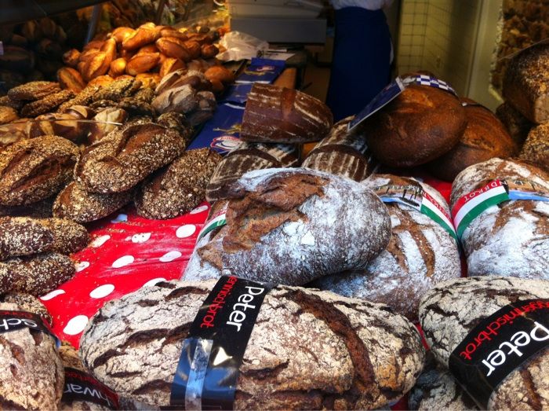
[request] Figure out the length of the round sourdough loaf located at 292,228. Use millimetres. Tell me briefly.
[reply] 255mm end to end.
